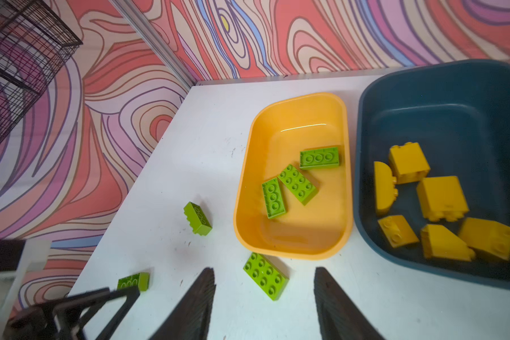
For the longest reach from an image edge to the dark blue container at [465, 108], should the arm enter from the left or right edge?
left
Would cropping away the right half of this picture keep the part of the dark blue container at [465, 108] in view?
no
